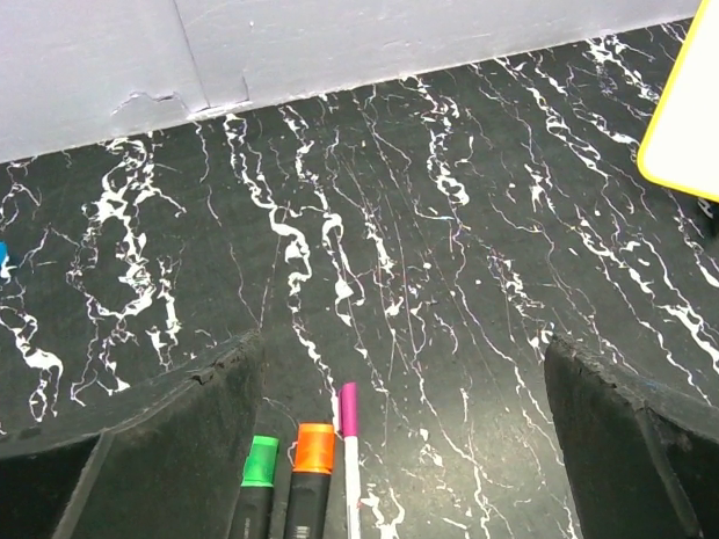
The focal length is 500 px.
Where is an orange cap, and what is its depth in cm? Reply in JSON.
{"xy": [317, 434], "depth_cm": 36.3}
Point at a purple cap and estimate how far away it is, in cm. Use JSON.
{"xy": [347, 393], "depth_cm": 38.8}
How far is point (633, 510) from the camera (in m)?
0.089
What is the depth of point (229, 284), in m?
0.439
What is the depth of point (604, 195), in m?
0.521
